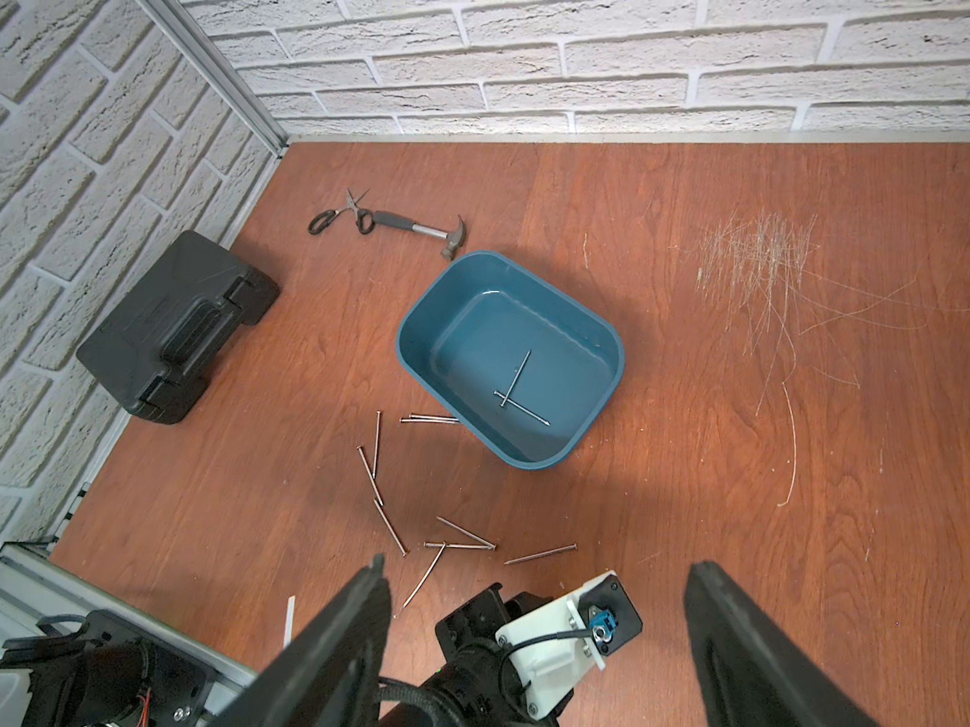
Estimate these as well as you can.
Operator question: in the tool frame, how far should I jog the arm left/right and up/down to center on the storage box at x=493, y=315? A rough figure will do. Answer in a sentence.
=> The gripper should go 6cm to the left and 10cm down.
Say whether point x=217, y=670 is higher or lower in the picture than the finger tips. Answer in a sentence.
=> In the picture, point x=217, y=670 appears lower than the finger tips.
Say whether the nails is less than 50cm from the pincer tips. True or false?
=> True.
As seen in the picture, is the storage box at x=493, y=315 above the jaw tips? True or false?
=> True.
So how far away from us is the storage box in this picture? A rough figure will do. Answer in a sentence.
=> Its depth is about 52cm.
